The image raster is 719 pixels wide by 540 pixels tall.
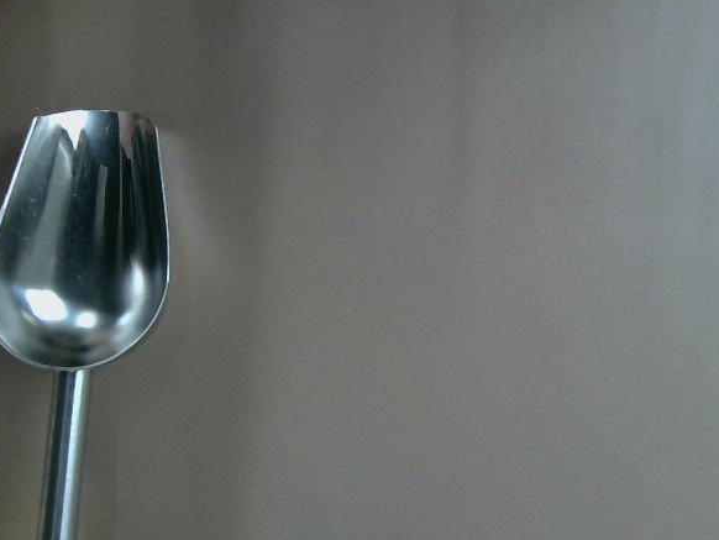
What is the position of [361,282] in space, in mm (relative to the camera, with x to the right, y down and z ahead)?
(1, 7, 346)

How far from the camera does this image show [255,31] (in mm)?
338

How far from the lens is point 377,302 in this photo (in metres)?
0.35

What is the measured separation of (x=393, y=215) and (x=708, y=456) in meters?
0.25

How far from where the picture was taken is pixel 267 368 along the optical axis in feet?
1.14

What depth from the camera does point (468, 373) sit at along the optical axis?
35.0cm

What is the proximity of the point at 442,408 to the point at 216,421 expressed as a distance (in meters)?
0.14

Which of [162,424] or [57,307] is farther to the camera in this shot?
[162,424]

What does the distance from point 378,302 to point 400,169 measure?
0.266 feet

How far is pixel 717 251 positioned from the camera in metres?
0.35

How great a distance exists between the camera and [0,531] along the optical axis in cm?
35.0

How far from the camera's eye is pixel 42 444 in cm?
34.8

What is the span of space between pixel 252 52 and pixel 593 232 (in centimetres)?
23.2

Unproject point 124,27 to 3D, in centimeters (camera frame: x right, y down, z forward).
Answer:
(-13.8, -14.3, 33.7)

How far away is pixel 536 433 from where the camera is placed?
35.2 centimetres

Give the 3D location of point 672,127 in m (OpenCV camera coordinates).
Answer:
(0.191, -0.087, 0.344)

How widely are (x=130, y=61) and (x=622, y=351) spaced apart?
34.4cm

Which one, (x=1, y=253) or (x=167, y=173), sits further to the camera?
(x=167, y=173)

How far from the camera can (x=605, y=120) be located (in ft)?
1.13

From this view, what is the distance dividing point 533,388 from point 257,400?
0.554 ft
